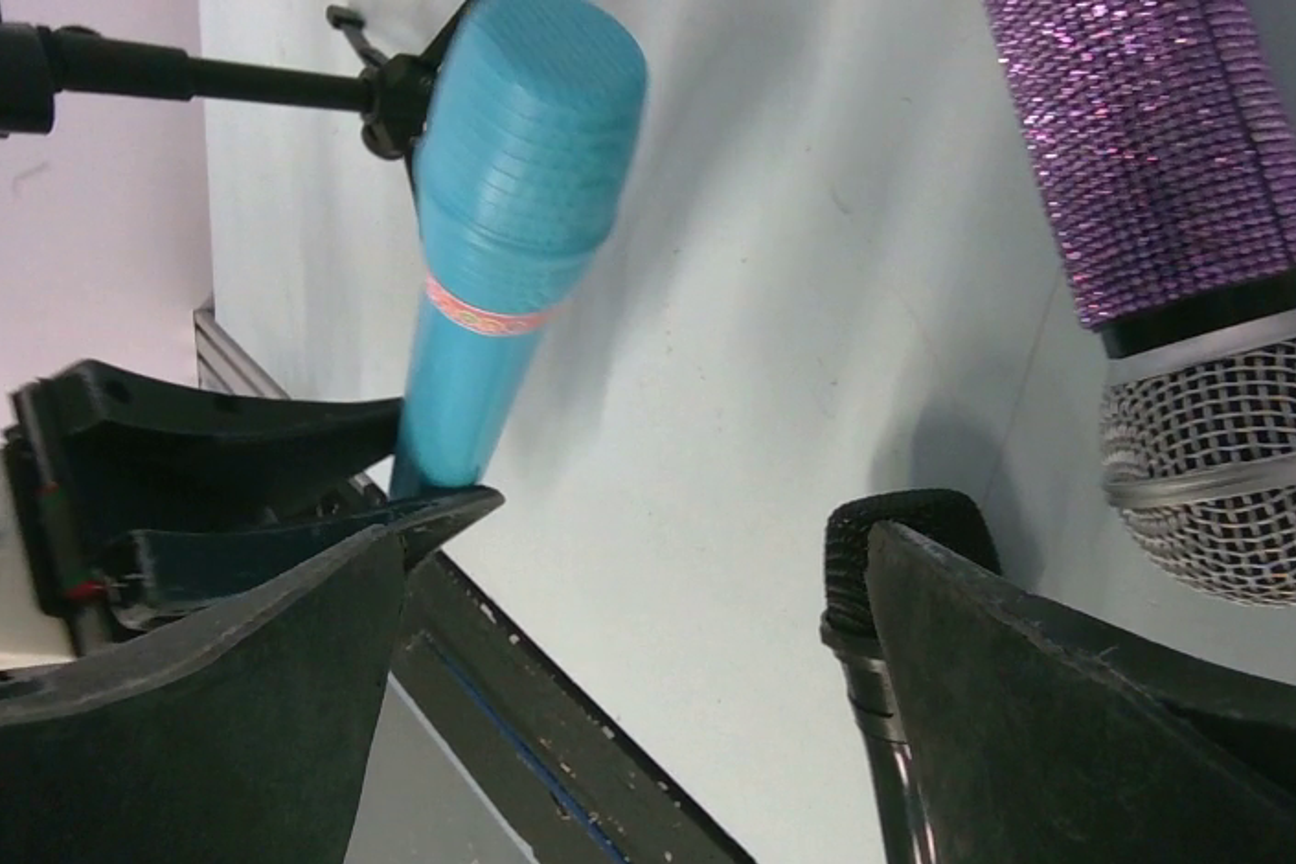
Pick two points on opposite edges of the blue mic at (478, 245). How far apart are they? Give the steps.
True span ≈ 3.6 cm
Opposite edges: (421, 229), (582, 274)
Apparent span = √((582 − 421)² + (274 − 229)²) = 167 px
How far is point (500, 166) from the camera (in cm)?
15.3
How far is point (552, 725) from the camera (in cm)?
39.9
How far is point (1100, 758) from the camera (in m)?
0.076
